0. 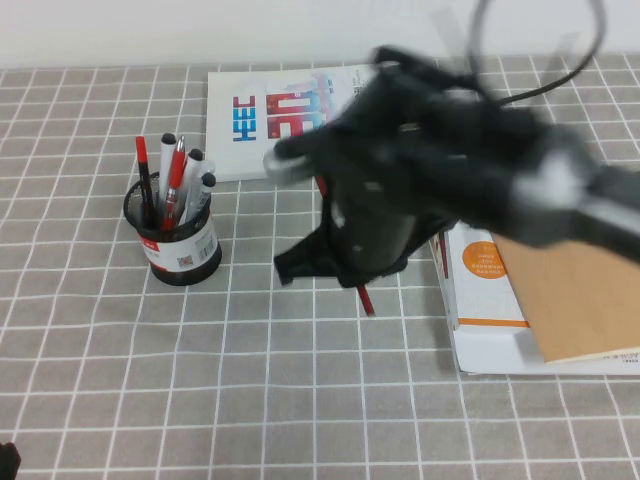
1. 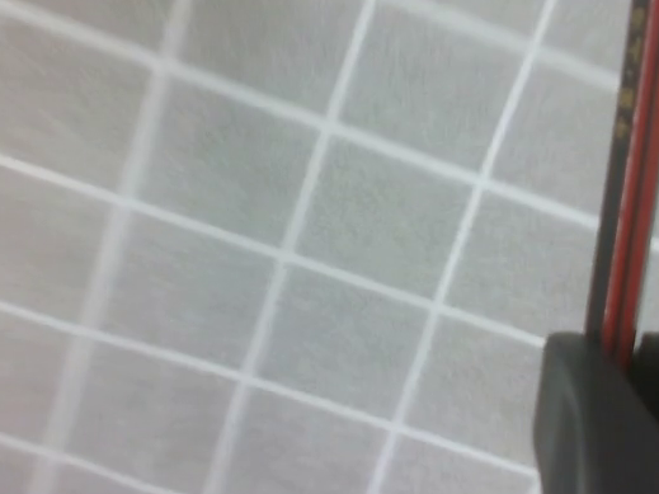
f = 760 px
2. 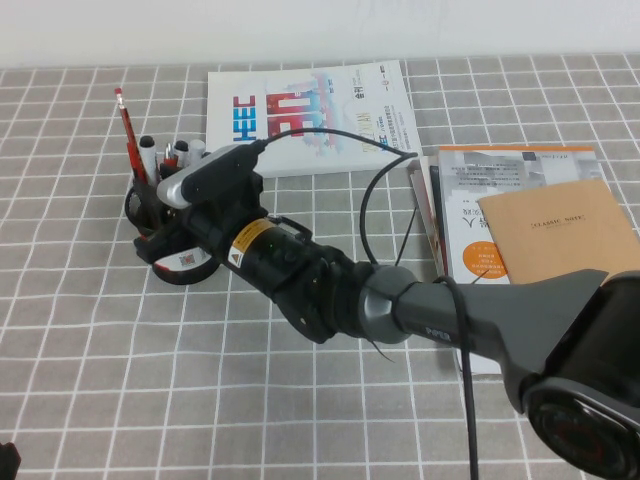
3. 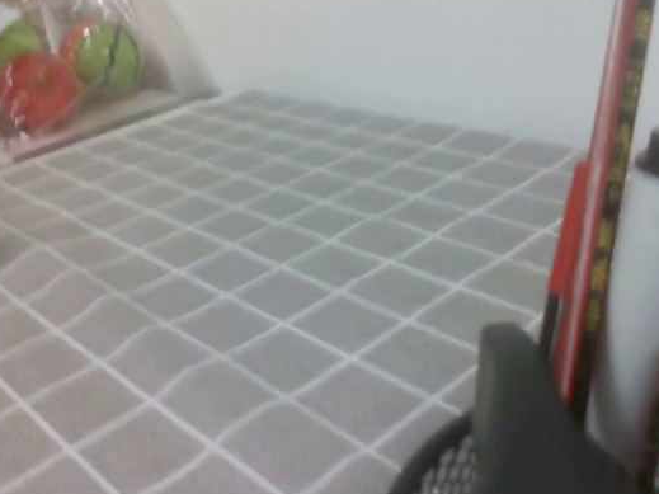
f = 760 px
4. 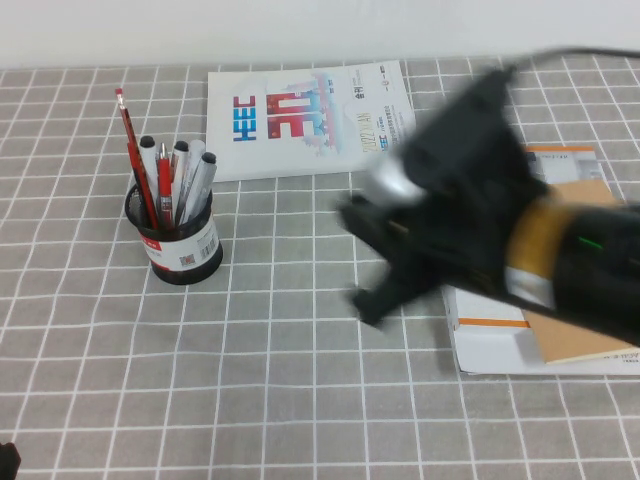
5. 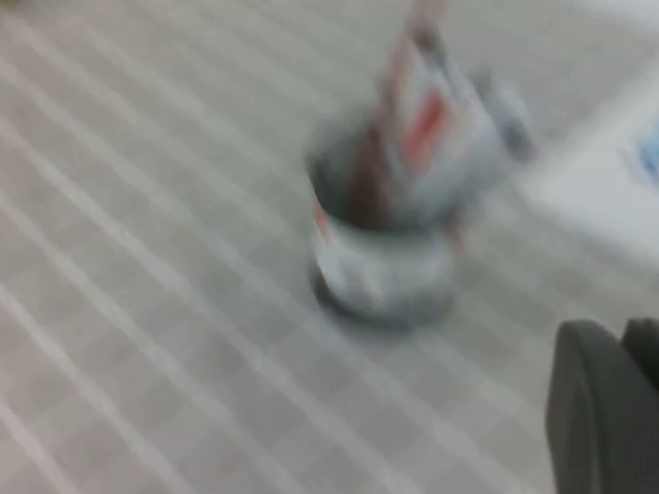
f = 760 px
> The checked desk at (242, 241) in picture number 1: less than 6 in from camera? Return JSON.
{"result": false}
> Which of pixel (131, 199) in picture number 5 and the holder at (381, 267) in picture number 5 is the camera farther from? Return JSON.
{"result": "pixel (131, 199) in picture number 5"}
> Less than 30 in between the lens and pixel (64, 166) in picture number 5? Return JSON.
{"result": true}
